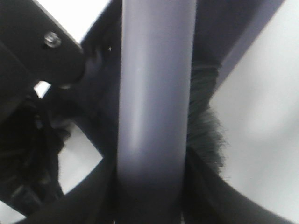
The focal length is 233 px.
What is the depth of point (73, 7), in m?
0.231
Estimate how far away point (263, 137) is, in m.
0.168
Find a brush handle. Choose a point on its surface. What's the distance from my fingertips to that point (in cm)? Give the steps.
Where the fingertips would meet: at (149, 164), depth ≈ 12.0 cm
Brush handle: at (156, 93), depth ≈ 8.9 cm
Ahead = object depth - fingertip depth = 8.9 - 12.0 = -3.1 cm
Right of the fingertips ≈ 0.3 cm
Down from the fingertips ≈ -3.5 cm
Distance = sqrt(ahead^2 + right^2 + down^2) = sqrt((-3.1)^2 + 0.3^2 + (-3.5)^2) = 4.7 cm
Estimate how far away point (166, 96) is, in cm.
9.0
